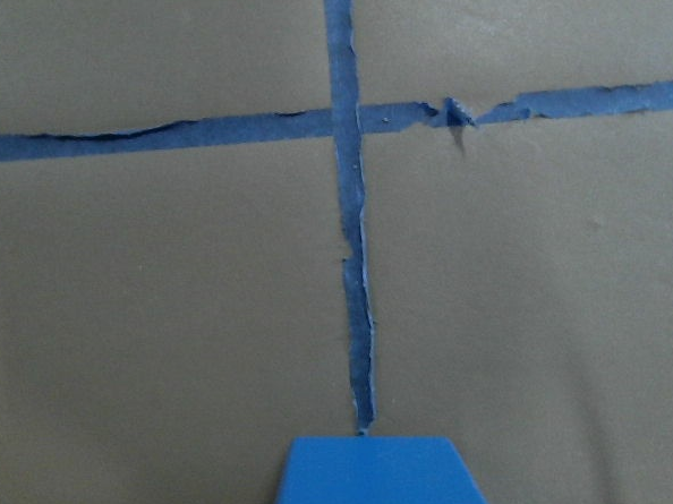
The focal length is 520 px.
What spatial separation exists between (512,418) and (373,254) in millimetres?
72

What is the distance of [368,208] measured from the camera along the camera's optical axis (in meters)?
0.181

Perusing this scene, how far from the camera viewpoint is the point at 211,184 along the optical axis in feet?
0.602

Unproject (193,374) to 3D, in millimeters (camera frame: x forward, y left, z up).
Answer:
(180, 49, -42)

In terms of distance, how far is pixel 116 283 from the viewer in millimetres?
183

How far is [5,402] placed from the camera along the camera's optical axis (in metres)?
0.181

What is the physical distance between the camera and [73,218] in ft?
0.605

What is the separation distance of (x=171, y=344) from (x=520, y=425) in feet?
0.398

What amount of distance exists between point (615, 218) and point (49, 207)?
19.7 centimetres

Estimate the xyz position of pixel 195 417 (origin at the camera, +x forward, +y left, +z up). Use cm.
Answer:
(17.9, 4.8, -5.7)

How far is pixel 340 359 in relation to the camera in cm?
17.9

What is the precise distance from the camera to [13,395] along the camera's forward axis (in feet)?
0.595

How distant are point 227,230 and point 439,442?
0.099 m

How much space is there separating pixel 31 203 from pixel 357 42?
0.424 ft

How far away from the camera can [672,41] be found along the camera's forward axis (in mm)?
181

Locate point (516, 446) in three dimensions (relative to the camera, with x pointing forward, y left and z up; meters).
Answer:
(0.175, -0.060, -0.065)

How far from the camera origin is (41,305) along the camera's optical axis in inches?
7.20

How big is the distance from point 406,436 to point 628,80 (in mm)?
143
